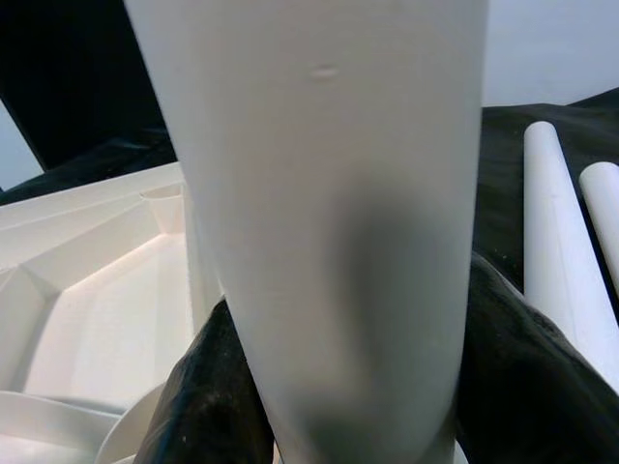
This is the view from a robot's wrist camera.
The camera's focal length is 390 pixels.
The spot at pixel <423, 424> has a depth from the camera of 6.1 cm.
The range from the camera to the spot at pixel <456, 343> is 6.0 cm.
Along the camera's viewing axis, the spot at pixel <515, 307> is 6.4 cm out.
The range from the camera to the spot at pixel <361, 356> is 5.4 cm.
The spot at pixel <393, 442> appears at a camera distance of 6.0 cm.
